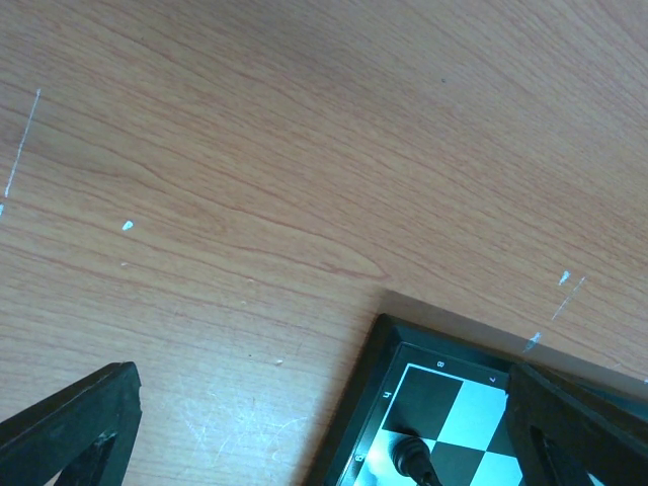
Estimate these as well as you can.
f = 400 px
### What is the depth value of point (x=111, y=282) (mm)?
148 mm

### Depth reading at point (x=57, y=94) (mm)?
131 mm

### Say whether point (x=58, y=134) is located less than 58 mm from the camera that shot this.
no

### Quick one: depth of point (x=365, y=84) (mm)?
160 mm

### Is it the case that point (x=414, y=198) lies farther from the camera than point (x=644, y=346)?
no

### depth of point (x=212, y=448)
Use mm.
172 mm

